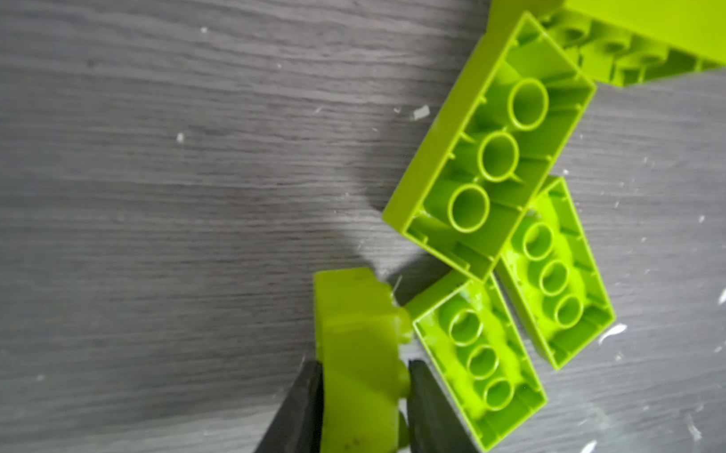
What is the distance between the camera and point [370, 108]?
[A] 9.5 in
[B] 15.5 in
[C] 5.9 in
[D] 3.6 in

D

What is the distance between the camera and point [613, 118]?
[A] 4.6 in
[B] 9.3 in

A

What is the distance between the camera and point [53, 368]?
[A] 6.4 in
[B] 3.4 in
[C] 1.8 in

B

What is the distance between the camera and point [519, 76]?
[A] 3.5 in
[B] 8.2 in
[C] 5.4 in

A

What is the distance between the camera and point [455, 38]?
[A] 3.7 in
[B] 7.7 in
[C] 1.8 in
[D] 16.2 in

A

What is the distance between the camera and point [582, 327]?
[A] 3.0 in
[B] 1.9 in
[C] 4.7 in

C

